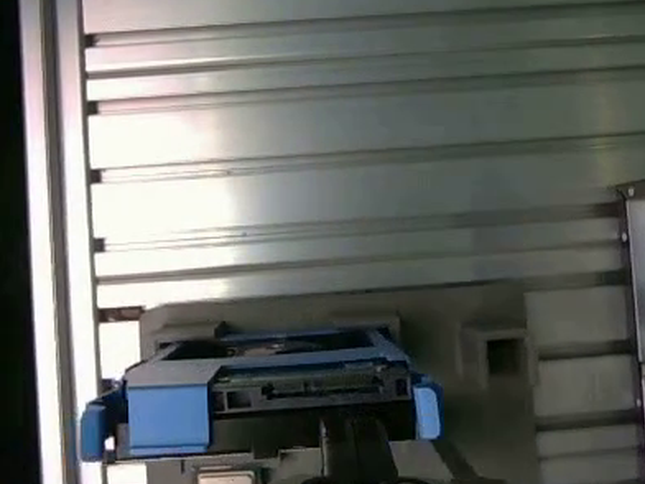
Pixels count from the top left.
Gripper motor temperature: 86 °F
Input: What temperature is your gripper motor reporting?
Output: 86 °F
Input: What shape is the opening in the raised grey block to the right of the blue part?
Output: The opening is roughly square.
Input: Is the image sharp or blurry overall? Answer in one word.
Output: Blurry
Input: Which one is farther, camera-wise: the surface at (255, 364) or the ribbed table at (364, 74)?
Output: The ribbed table at (364, 74)
Input: Would you say the point at (499, 348) lies more than 850 millimetres from where the camera is? Answer yes or no.
Output: No
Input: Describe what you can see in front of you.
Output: I see a silver metal surface with grooves running across it. Near the bottom, a blue and black device with a connector along its front edge sits on a grey fixture. A dark object reaches up from the bottom edge in front of it.
Input: I want to know how far the surface at (603, 147) is from the camera. (Unit: mm)
Output: 376 millimetres
Input: What distance is the surface at (443, 148) from the camera at in mm?
Output: 373 millimetres
